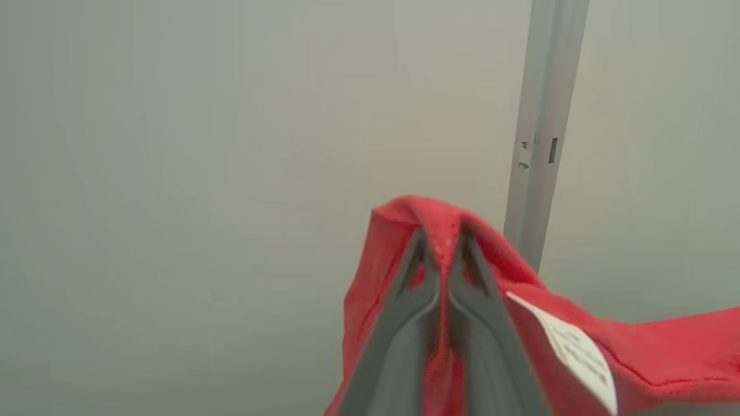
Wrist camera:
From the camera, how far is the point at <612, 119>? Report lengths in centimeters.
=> I'd estimate 49.8cm.
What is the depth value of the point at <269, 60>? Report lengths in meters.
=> 0.407m or so.
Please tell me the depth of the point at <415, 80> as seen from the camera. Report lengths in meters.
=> Maybe 0.436m.
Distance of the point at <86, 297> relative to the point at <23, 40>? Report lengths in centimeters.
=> 25.8cm or so.
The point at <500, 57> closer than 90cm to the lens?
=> yes
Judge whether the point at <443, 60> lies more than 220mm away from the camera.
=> yes
